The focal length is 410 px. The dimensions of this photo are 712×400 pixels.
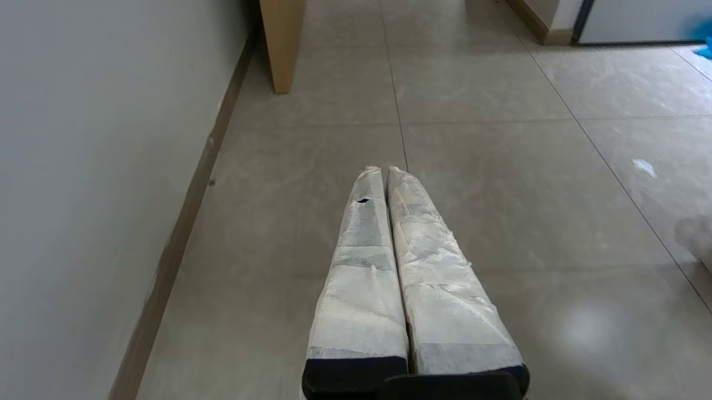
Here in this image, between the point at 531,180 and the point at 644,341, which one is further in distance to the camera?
the point at 531,180

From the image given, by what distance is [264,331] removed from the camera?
0.881 meters

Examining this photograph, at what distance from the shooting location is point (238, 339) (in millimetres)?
869

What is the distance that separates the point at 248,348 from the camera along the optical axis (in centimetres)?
85.5

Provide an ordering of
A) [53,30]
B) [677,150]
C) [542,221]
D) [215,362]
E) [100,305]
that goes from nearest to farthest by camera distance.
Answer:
1. [53,30]
2. [100,305]
3. [215,362]
4. [542,221]
5. [677,150]

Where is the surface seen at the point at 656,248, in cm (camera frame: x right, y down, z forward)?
(75.0, 12.1, 103.6)

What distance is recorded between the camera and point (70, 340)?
24.73 inches

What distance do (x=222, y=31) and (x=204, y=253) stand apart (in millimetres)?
840

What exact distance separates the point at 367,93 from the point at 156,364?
3.754 ft

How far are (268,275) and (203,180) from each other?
1.286 ft

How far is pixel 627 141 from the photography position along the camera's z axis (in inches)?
52.86

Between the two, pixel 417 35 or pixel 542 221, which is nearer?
pixel 542 221

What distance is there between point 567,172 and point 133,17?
1196mm

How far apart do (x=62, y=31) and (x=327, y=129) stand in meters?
0.863

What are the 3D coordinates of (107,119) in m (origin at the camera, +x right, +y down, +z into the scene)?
(-0.454, -0.147, 0.739)

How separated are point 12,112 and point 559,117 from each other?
1.483m

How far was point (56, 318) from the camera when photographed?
601mm

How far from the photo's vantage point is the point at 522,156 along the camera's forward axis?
1.297 metres

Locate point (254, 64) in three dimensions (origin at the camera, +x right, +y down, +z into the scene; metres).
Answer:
(-0.435, -0.578, 1.746)

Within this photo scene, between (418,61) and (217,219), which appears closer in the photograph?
(217,219)

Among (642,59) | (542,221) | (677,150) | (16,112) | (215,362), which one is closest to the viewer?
(16,112)

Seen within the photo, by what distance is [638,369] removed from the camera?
2.706 ft

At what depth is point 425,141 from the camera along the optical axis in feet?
4.444
